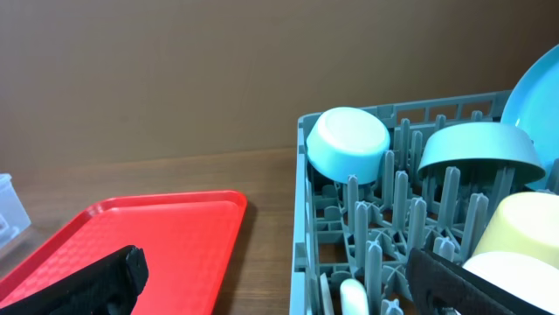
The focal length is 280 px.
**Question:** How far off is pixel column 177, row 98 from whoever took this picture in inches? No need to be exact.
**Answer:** 24 in

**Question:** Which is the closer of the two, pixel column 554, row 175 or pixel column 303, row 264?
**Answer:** pixel column 303, row 264

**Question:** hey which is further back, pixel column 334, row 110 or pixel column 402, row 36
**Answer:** pixel column 402, row 36

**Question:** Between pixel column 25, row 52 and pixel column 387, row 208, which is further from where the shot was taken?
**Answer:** pixel column 25, row 52

